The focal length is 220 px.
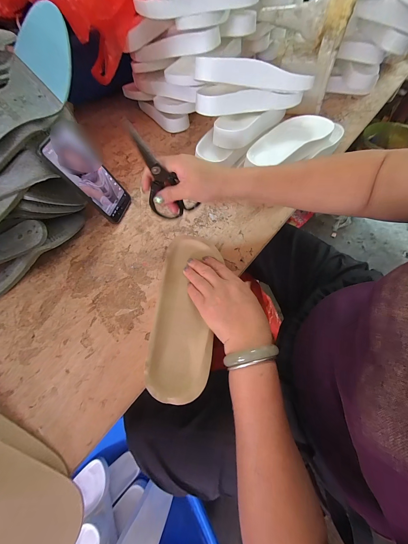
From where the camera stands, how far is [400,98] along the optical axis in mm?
1193

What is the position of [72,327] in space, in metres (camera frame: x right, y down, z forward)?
(-0.210, 0.088, 0.346)

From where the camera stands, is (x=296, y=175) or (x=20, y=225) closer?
(x=296, y=175)

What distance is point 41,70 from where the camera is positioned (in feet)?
1.043

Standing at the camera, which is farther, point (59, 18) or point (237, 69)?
point (237, 69)

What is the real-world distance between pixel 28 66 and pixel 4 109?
0.077 m

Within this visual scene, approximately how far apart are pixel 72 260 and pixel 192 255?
0.232 m

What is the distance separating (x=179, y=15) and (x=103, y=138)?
0.312 metres

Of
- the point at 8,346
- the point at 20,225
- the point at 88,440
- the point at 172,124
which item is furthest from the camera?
the point at 172,124

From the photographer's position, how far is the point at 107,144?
58.3 centimetres

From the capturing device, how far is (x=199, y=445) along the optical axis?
1.230 ft

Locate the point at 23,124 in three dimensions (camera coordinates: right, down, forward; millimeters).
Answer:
(-262, -214, 315)

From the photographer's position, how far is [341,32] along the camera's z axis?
1.434 ft

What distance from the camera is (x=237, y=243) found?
40.6cm

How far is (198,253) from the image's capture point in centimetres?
37.0

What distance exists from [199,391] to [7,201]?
0.405 metres

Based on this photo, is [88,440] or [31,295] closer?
[88,440]

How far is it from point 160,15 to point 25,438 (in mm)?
737

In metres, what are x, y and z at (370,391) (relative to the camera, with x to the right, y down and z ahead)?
(0.133, 0.095, 0.174)

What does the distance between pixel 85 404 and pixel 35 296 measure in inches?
8.09

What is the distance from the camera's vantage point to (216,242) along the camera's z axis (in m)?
0.409

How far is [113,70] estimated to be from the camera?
1.624 ft

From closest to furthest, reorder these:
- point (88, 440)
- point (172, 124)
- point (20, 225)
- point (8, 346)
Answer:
point (88, 440)
point (8, 346)
point (20, 225)
point (172, 124)
